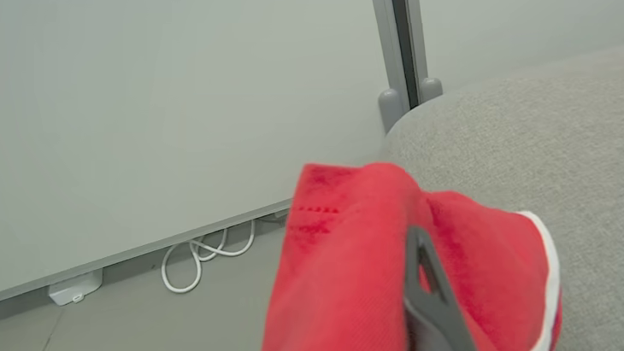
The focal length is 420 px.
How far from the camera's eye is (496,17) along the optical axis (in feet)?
2.278

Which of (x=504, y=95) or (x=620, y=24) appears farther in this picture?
(x=620, y=24)

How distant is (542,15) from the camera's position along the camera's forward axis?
0.694 m

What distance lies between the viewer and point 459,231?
104mm

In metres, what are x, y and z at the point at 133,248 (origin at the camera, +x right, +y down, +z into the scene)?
(-0.337, 0.143, 0.872)

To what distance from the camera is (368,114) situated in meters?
0.774

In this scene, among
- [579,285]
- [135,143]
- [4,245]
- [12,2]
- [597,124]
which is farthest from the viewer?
[4,245]

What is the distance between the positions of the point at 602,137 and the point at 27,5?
0.714 m

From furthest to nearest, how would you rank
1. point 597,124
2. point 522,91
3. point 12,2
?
1. point 12,2
2. point 522,91
3. point 597,124

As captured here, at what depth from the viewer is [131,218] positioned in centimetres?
83.6

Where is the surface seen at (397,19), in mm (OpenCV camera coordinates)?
(139, -256, 695)

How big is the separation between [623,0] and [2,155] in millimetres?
1073

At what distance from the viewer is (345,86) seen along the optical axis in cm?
74.1

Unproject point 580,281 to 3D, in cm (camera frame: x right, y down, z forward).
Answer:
(15.0, 5.9, 20.7)

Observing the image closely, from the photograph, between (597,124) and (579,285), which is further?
(597,124)

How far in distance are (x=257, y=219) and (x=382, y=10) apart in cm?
51.2

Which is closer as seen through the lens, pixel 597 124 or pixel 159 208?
pixel 597 124

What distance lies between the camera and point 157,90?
719 millimetres

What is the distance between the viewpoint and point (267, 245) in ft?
2.900

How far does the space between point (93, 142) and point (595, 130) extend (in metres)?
0.726

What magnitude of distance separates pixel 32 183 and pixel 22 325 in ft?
1.102

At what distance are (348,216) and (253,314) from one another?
0.704m

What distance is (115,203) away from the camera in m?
0.817
